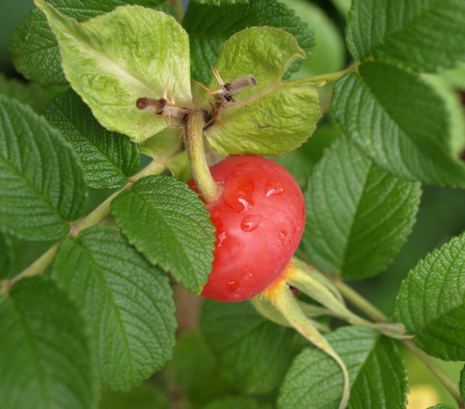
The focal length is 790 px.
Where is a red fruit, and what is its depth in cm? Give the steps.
Location: (253, 226)
Opposite edges: (239, 300), (264, 158)
Size in the image = sqrt((264 - 239)^2 + (300 - 158)^2) = 144 px
Actual size ≈ 2.4 cm
Depth = focal length * actual size / size in the image = 790 * 2.4 / 144 = 13.2 cm
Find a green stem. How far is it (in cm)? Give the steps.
Location: (199, 155)
Opposite edges: (190, 111), (209, 203)
Size in the image = sqrt((209 - 190)^2 + (203 - 111)^2) = 94 px
Actual size ≈ 1.6 cm
Depth = focal length * actual size / size in the image = 790 * 1.6 / 94 = 13.4 cm
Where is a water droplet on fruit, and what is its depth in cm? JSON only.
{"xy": [239, 194], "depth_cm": 13.0}
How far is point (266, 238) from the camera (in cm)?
12.8
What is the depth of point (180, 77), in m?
0.134
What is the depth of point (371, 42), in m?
0.145
